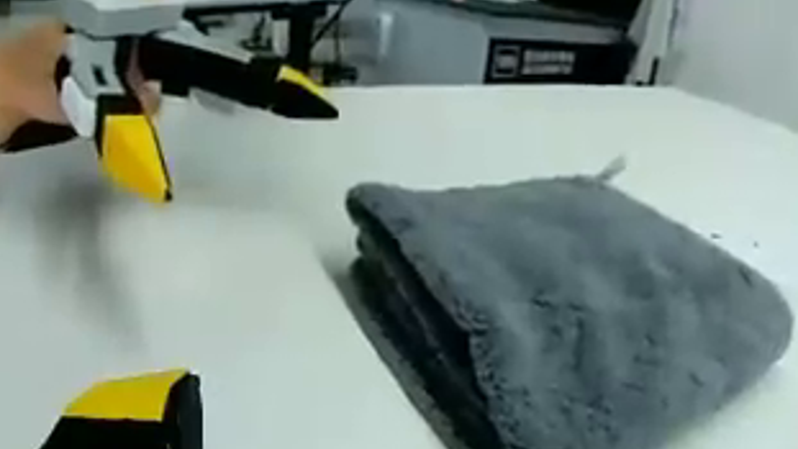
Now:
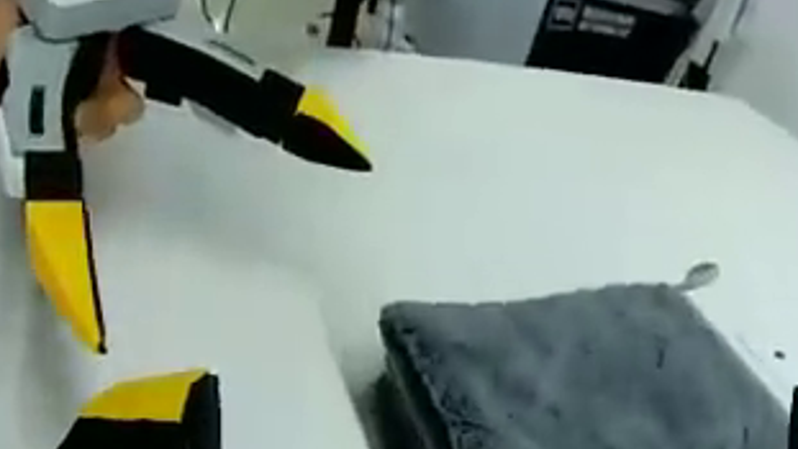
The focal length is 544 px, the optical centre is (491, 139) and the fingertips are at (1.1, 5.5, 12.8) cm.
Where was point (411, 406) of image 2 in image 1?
[376, 248]
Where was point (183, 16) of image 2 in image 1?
[184, 29]
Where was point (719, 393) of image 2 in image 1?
[630, 217]
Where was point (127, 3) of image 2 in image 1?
[150, 11]
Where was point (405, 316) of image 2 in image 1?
[369, 194]
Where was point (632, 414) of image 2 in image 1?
[555, 230]
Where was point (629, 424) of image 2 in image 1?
[553, 235]
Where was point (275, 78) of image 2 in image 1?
[262, 60]
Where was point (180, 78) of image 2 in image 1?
[187, 72]
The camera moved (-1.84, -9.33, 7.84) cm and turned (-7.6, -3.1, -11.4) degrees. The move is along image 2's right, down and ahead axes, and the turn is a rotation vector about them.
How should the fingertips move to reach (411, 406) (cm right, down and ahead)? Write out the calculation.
Same point in image 1: (376, 248)
Lens distortion: too large to triangulate
Depth ≈ 18.7 cm
Right of the camera ≈ -3.0 cm
Down from the camera ≈ 10.1 cm
From the fingertips = (right, down, depth) - fingertips = (-3.0, 10.1, 18.7) - (1.1, 5.5, 12.8) = (-4.1, 4.6, 5.9) cm
Between the fingers? no
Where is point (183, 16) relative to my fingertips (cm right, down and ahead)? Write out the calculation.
Same point in image 1: (184, 29)
Lens distortion: too large to triangulate
Depth ≈ 23.9 cm
Right of the camera ≈ -15.7 cm
Down from the camera ≈ -6.3 cm
From the fingertips = (right, down, depth) - fingertips = (-15.7, -6.3, 23.9) - (1.1, 5.5, 12.8) = (-16.8, -11.8, 11.1) cm
Between the fingers? no
